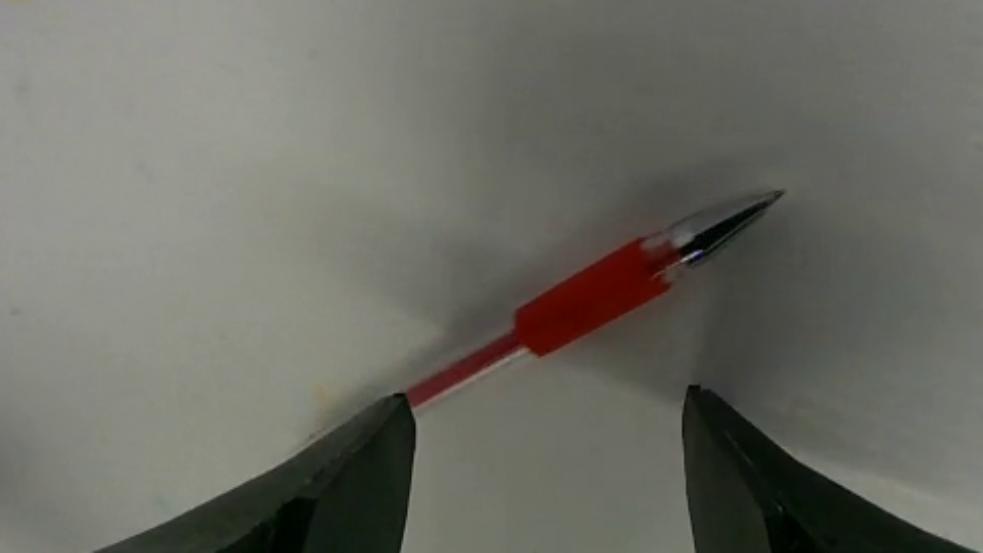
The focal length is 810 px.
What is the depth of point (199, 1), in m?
0.16
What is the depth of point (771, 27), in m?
0.12
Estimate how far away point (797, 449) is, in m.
0.15
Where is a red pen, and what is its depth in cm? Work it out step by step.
Position in the image: (646, 267)
Endpoints: (581, 271), (609, 321)
Apparent size = sqrt((609 - 581)**2 + (321 - 271)**2) = 57 px
Actual size ~ 1.0 cm
Distance from the camera = focal length * actual size / apparent size = 810 * 1.0 / 57 = 14.2 cm
